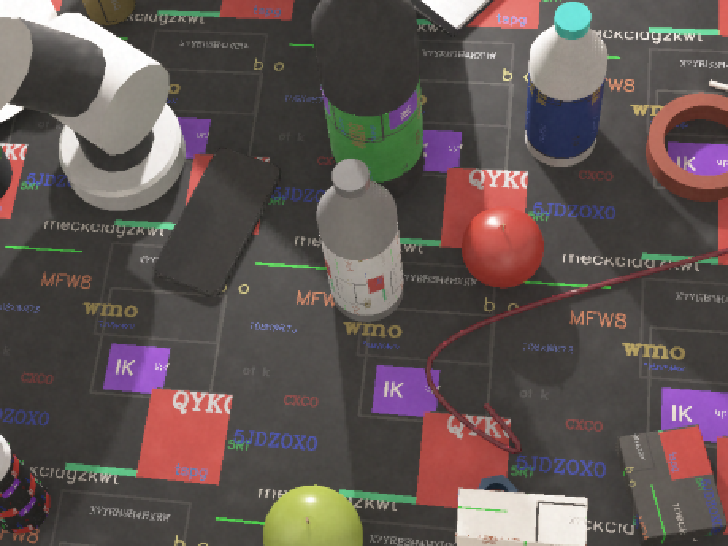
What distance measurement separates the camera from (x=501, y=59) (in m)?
1.468

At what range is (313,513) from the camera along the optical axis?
1.196m

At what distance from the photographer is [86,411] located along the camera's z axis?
1.331m

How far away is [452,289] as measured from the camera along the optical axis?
1361mm

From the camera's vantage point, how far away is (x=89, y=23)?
1.323 m

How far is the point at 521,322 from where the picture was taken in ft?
4.404

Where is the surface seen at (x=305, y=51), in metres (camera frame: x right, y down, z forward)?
(-0.060, -0.227, 1.490)

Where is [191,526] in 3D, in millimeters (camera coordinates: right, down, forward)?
(-152, 224, 1278)

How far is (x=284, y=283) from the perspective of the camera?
4.514 feet

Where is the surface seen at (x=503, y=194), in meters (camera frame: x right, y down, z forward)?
(0.133, -0.075, 1.402)

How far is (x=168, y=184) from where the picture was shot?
141.9 centimetres

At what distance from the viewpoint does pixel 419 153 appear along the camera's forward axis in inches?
54.09
